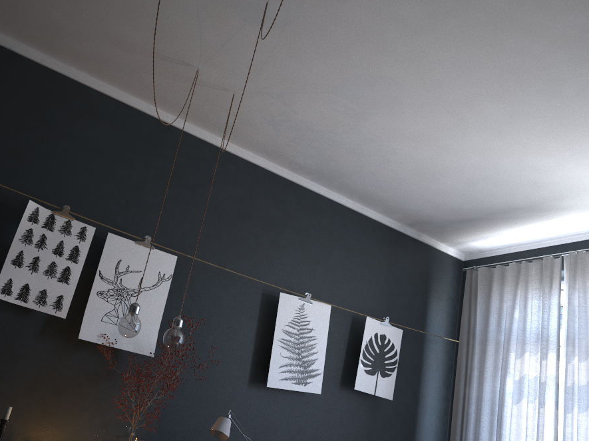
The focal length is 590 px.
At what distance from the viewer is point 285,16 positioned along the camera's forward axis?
289cm

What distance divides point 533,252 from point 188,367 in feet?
9.90

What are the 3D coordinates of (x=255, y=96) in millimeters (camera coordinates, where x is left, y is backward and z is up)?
(233, -3617, 750)

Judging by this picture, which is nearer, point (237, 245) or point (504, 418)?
point (237, 245)

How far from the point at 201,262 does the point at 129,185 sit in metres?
0.68

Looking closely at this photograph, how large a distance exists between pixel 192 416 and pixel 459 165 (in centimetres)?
239

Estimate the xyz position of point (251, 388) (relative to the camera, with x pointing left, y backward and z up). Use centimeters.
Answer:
(30, -400, -115)

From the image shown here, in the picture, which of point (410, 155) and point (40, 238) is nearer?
point (40, 238)

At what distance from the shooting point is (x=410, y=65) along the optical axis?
306 cm

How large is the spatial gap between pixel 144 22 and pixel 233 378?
89.6 inches

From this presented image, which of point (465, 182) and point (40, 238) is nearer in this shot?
point (40, 238)

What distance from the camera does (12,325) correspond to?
10.6 feet

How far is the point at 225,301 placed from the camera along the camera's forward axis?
4017 mm

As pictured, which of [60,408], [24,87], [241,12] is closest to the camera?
[241,12]

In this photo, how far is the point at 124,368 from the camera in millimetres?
3541

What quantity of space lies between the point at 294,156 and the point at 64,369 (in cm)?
206

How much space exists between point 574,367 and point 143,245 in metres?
3.08

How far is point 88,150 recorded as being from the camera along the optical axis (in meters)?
3.68

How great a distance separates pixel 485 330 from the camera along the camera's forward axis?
485 cm

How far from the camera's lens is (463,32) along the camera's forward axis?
276 centimetres

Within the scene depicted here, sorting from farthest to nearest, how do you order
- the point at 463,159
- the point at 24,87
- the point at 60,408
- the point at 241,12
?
the point at 463,159 → the point at 24,87 → the point at 60,408 → the point at 241,12

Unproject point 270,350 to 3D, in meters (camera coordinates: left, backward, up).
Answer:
(0.17, -4.15, -0.92)

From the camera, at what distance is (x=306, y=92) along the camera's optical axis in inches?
137
